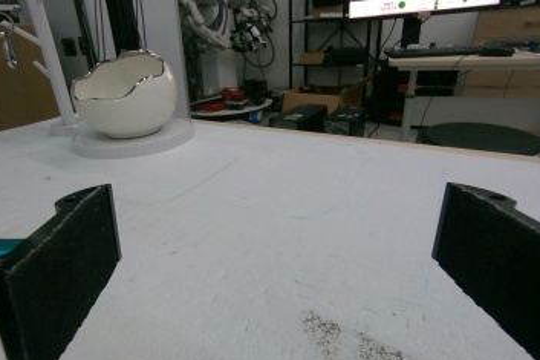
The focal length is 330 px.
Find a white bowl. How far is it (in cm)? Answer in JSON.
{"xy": [106, 89], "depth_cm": 47.4}
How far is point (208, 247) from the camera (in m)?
0.228
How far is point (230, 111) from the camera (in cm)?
298.2
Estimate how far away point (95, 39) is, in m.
1.610
